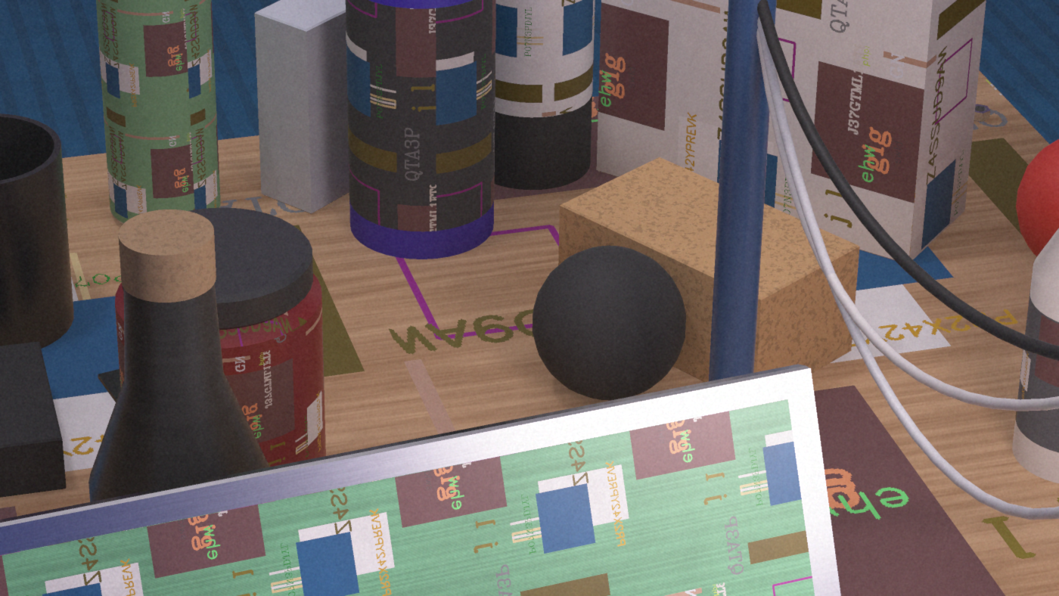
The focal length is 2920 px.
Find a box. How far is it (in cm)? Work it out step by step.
Location: (302, 102)
Endpoints: (258, 107), (346, 106)
Size in the image = sqrt((346 - 258)**2 + (107 - 106)**2) = 88 px
Actual size ~ 4.2 cm
Depth = focal length * actual size / size in the image = 2920 * 4.2 / 88 = 139.4 cm
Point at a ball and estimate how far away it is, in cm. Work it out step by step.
Location: (609, 322)
Endpoints: (532, 322), (685, 322)
Size in the image = 685 - 532 = 153 px
Actual size ~ 6.5 cm
Depth = focal length * actual size / size in the image = 2920 * 6.5 / 153 = 124.1 cm
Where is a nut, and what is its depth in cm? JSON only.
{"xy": [982, 113], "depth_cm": 150.6}
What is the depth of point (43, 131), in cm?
129.7
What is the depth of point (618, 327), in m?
1.229
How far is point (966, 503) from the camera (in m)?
1.205
